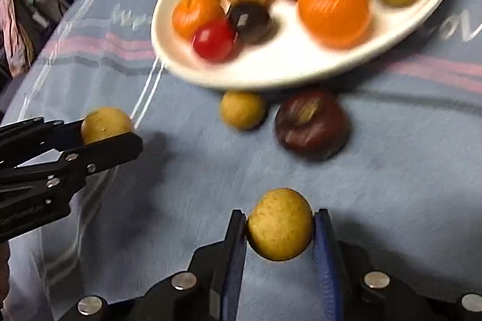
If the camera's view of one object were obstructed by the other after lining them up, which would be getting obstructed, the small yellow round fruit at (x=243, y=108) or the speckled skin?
the small yellow round fruit

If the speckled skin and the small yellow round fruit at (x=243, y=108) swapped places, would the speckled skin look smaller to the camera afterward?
yes

